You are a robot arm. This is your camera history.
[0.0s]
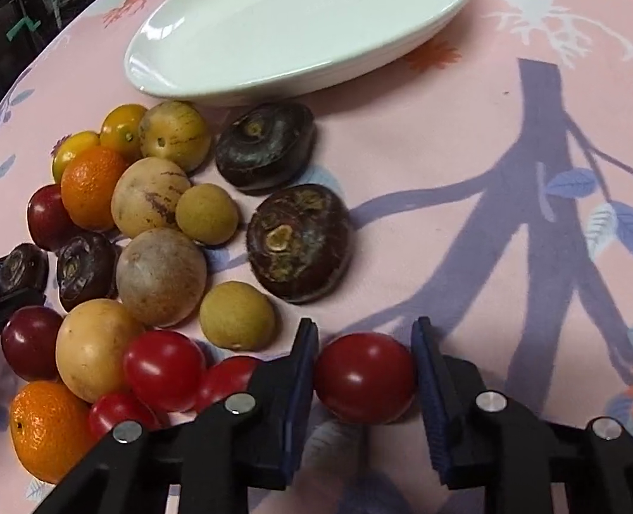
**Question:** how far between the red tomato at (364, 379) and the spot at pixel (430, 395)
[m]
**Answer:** 0.022 metres

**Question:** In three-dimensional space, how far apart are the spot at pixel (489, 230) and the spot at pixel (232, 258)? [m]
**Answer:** 0.107 metres

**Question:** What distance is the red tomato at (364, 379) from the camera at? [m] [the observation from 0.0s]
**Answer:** 0.101 metres

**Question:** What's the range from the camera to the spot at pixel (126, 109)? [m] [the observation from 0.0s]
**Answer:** 0.198 metres

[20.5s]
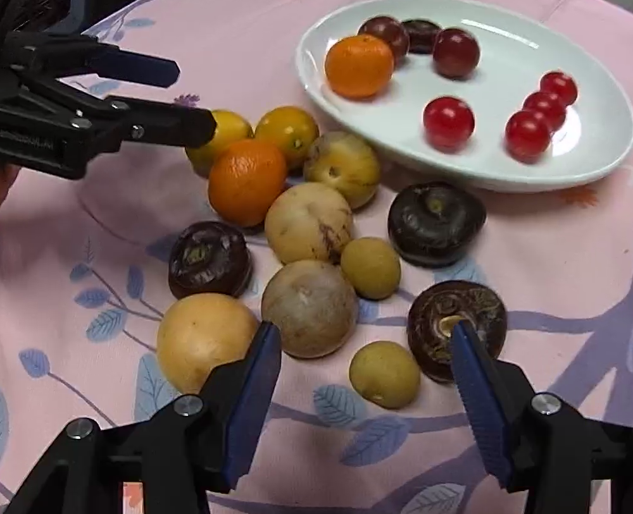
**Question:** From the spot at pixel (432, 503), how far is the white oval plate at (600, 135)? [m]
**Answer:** 0.257 metres

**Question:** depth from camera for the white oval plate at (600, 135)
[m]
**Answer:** 0.212 metres

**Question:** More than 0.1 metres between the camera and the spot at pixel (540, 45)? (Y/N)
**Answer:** Y

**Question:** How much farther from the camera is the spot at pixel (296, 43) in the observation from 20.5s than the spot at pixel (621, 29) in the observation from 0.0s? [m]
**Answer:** 0.157 metres

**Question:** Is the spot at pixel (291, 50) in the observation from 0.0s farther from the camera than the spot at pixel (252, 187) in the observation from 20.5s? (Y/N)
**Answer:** Y

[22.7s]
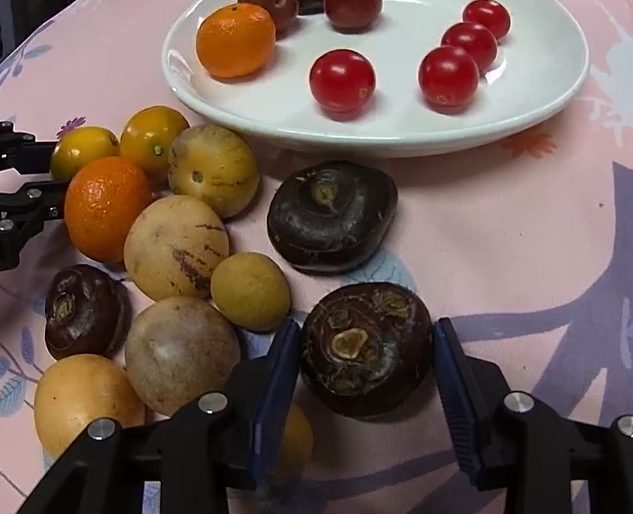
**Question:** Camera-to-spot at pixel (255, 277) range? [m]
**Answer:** 0.127 metres

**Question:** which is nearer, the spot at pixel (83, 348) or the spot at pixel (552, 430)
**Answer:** The spot at pixel (552, 430)

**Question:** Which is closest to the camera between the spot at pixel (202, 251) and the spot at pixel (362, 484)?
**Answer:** The spot at pixel (362, 484)

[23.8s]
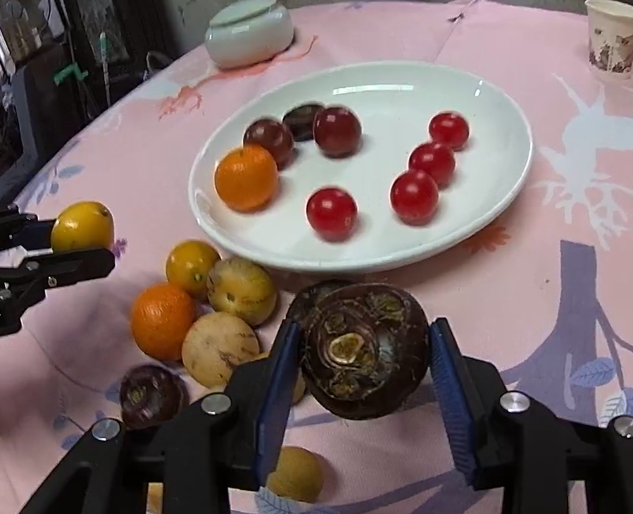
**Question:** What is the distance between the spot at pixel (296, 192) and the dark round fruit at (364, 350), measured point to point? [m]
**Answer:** 0.194 metres

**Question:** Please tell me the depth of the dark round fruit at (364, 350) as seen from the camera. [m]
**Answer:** 0.109 metres

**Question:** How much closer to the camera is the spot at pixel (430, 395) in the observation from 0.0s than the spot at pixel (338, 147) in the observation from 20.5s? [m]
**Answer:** 0.109 metres

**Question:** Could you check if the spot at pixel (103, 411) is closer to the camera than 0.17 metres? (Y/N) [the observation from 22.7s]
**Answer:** Y

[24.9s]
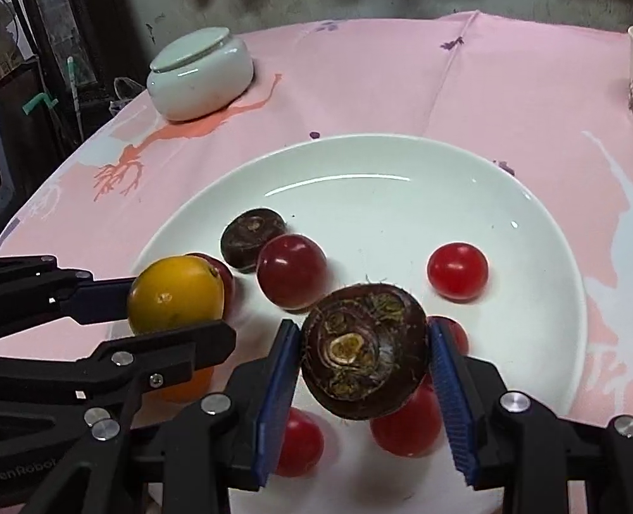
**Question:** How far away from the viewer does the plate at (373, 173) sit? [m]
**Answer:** 0.257 metres

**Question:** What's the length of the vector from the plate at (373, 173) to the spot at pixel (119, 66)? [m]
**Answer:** 1.414 metres

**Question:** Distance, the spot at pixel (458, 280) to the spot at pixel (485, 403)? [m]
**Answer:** 0.109 metres

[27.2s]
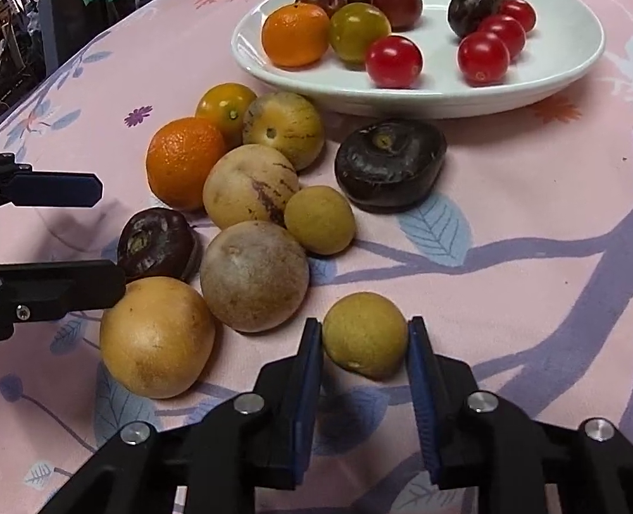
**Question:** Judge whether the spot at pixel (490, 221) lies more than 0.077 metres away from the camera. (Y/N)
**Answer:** Y

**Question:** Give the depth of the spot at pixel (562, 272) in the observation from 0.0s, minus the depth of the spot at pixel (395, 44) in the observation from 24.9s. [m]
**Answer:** -0.302 metres

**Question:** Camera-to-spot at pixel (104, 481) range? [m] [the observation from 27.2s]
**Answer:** 0.060 metres

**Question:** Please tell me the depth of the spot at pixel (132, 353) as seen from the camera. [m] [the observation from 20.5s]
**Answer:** 0.171 metres

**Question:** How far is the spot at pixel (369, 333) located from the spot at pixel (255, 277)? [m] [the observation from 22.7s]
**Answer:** 0.042 metres

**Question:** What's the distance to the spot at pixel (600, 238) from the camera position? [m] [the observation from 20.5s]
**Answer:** 0.184 metres

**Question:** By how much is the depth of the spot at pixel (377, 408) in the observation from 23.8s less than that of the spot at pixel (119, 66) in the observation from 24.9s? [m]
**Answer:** 1.115 metres

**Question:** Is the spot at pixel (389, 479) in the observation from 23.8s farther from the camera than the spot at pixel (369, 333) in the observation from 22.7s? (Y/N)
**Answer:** Y

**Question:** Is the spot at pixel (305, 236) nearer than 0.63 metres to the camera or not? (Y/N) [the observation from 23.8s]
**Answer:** Y

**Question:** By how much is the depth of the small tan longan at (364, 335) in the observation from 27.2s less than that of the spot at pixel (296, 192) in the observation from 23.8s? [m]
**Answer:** 0.178 metres

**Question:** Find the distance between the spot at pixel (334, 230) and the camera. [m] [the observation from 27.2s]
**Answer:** 0.144 metres

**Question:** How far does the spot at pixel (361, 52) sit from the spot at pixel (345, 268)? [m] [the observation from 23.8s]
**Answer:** 0.374 metres

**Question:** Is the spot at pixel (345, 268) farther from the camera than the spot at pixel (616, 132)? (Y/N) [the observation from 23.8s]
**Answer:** N

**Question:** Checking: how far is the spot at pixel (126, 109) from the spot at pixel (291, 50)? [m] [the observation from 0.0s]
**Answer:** 0.108 metres

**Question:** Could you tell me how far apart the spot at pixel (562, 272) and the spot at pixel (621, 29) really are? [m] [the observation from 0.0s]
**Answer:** 0.189 metres

